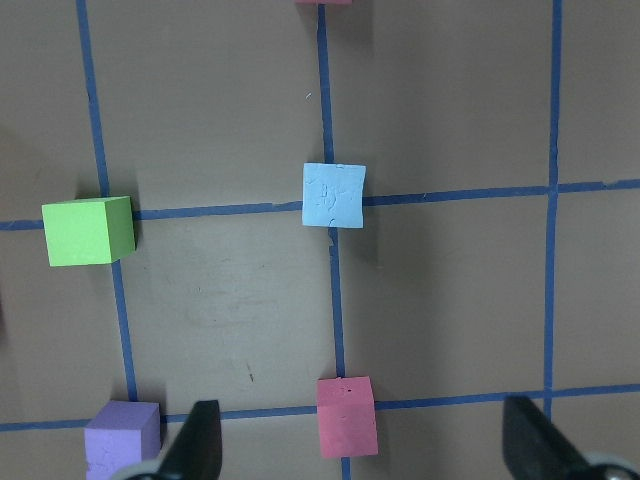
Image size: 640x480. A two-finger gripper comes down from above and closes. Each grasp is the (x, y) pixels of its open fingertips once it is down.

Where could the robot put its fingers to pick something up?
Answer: [[76, 189], [115, 269]]

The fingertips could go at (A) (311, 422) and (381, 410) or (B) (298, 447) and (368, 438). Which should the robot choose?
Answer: A

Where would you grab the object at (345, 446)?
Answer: [[309, 416], [381, 410]]

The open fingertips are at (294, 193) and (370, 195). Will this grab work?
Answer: Yes

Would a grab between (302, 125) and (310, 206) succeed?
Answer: No

